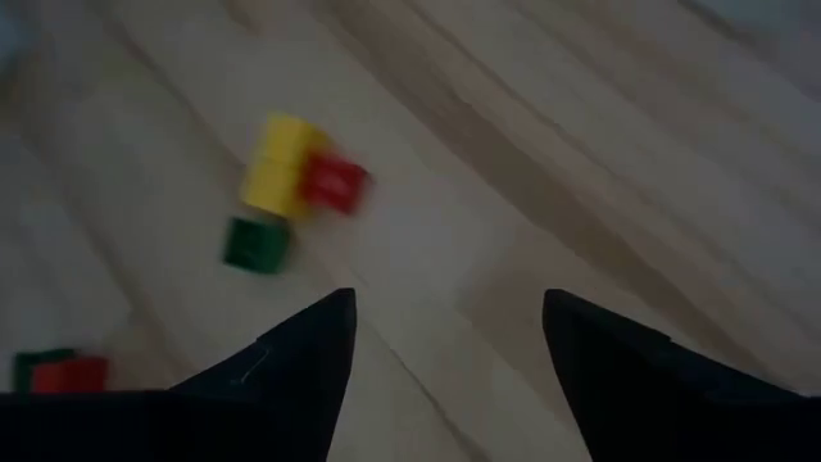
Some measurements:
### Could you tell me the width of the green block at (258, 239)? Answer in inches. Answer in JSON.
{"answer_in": 1.4}

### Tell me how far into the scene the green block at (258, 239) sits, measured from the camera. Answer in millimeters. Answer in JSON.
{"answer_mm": 265}

